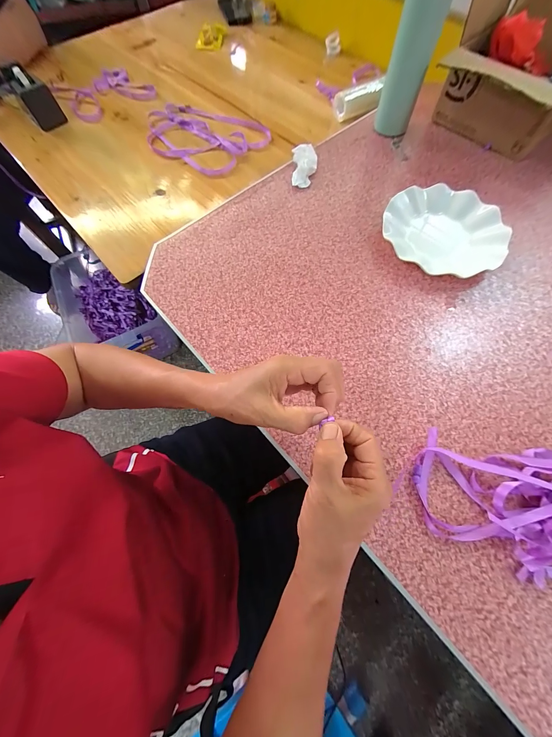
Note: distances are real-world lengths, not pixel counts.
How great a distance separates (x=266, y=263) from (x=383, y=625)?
1084 millimetres

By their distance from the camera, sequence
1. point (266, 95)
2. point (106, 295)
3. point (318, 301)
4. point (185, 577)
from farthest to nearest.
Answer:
point (106, 295) → point (266, 95) → point (318, 301) → point (185, 577)

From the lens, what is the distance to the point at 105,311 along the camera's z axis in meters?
1.057

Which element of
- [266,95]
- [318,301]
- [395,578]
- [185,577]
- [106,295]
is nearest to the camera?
[395,578]

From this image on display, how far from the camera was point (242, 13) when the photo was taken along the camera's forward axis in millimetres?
856

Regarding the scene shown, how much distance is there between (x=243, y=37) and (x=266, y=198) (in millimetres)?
717

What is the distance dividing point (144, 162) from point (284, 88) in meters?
0.415

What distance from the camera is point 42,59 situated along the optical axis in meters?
0.741

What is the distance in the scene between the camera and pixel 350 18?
0.782 m

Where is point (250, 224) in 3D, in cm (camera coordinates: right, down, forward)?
(-4.4, -24.6, 46.9)

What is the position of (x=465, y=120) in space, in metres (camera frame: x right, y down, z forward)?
(0.354, -0.463, 0.512)

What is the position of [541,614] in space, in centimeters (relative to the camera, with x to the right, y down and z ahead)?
(25.7, 23.8, 26.5)

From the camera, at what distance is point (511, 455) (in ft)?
1.040

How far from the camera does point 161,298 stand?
41.5cm

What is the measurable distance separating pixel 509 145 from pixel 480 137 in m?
0.051

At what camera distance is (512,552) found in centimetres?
28.4

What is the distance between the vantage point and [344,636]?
2.707ft

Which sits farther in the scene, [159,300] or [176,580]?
[159,300]

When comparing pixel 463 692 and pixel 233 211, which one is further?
pixel 463 692

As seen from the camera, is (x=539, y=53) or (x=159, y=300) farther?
(x=539, y=53)

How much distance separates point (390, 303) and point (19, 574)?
1.524 feet

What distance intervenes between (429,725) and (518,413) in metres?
1.024

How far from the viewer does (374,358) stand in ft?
1.216
